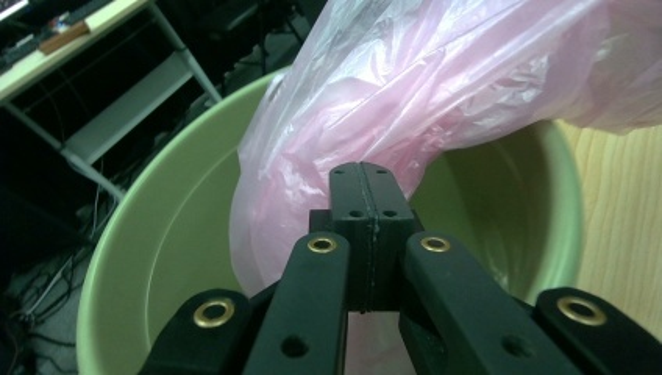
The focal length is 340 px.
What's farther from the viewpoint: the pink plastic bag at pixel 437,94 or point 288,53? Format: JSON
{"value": "point 288,53"}
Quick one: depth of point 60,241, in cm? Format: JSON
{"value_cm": 139.2}
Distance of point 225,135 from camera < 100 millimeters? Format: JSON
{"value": false}
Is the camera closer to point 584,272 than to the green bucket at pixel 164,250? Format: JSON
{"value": false}
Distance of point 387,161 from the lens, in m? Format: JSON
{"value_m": 0.139}
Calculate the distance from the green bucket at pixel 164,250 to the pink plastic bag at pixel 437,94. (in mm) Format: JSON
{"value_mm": 174}
